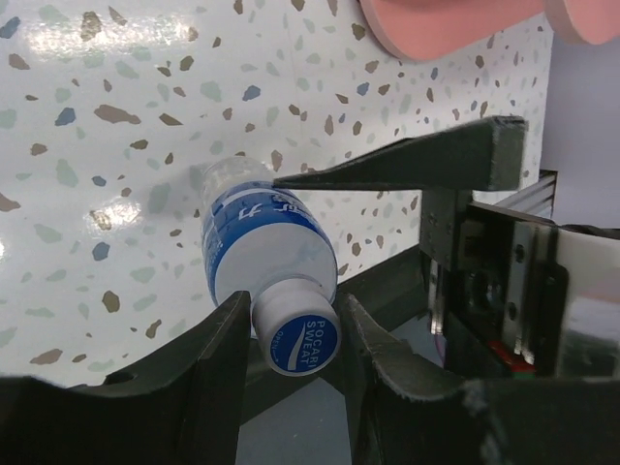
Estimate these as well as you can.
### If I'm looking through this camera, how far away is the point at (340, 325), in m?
0.128

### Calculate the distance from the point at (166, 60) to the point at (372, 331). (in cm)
28.7

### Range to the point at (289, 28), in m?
0.346

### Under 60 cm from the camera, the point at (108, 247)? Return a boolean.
True

